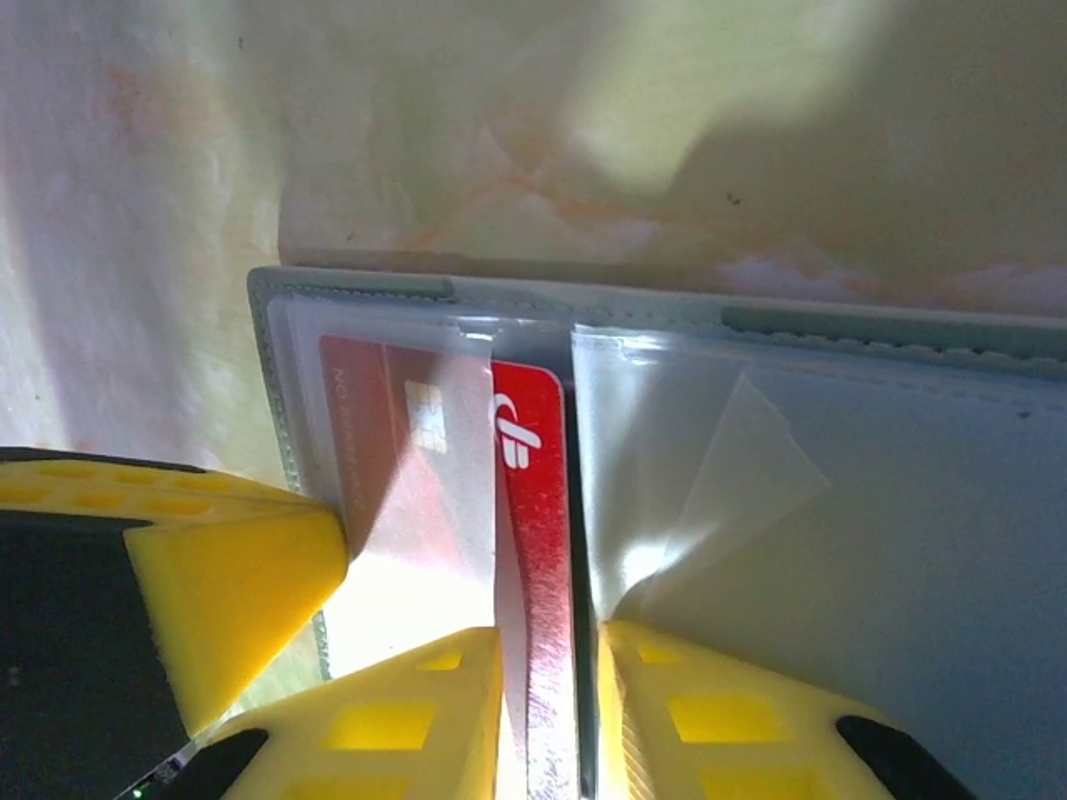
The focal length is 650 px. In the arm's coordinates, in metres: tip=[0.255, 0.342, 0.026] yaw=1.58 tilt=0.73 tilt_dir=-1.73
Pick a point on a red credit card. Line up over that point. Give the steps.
Red credit card: at (537, 502)
Going straight down, the gripper lands at: (570, 638)
Offset right in the picture ≈ -0.006 m
Offset up in the picture ≈ 0.021 m
Picture right, in the arm's axes = (cos(yaw), sin(yaw)) = (cos(1.58), sin(1.58)) = (-0.009, 1.000)
Picture up, in the arm's axes = (-sin(yaw), cos(yaw)) = (-1.000, -0.009)
Move = offset right * picture right + offset up * picture up = -0.006 * (-0.009, 1.000) + 0.021 * (-1.000, -0.009) = (-0.021, -0.006) m
Target = tip + move = (0.255, 0.342) + (-0.021, -0.006) = (0.234, 0.336) m
Length of the move = sqrt((-0.021)^2 + (-0.006)^2) = 0.022 m
Already lined up (within 0.02 m)? 0.022 >= 0.02, so no
